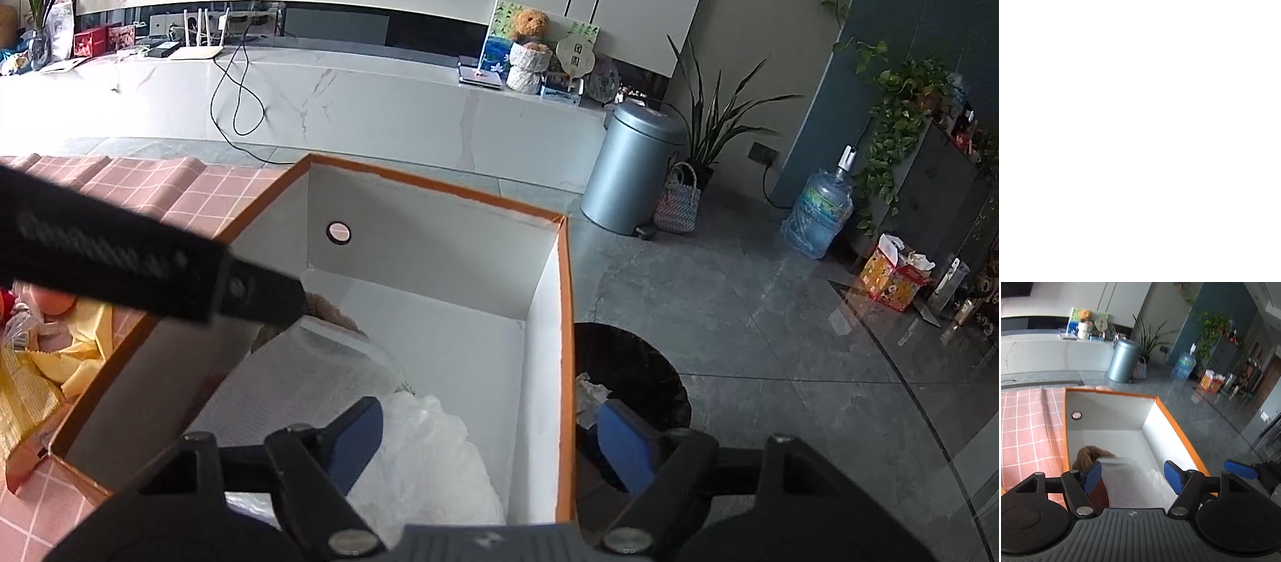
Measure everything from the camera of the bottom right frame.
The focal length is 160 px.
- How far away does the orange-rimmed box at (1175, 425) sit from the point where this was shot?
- 12.5 inches
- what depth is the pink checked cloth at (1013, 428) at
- 11.0 inches
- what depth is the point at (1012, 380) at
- 38.8 inches
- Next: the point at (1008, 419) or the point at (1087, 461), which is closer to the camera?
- The point at (1087, 461)
